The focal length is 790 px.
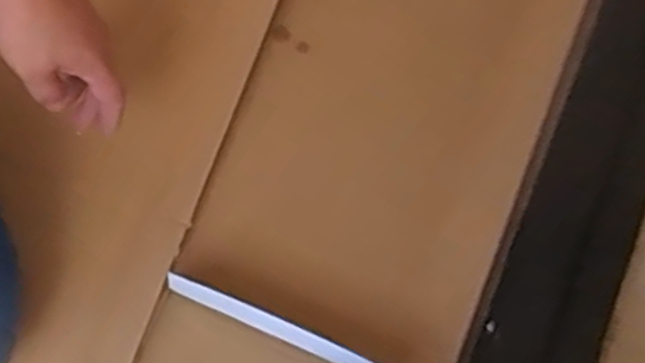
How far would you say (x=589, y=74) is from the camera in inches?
46.00

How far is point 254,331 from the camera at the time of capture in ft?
2.187

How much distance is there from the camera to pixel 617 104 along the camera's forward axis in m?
1.151

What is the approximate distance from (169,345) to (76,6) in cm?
29.2

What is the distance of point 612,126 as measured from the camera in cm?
117.5

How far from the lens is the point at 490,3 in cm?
95.0

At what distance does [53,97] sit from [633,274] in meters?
0.512

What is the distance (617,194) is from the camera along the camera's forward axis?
116.4 cm

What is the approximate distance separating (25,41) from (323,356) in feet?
1.123

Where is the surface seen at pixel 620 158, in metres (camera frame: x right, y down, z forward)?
(0.415, -0.033, 1.166)

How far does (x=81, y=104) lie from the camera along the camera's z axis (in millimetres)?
597

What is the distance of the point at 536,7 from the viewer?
0.925 m

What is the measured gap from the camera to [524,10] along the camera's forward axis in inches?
37.02

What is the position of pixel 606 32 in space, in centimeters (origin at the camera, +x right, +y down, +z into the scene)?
(38.3, -20.3, 112.2)

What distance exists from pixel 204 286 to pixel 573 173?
781 millimetres

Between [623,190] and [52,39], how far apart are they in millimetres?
888

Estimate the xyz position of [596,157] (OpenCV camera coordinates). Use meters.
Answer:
(0.400, -0.036, 1.215)
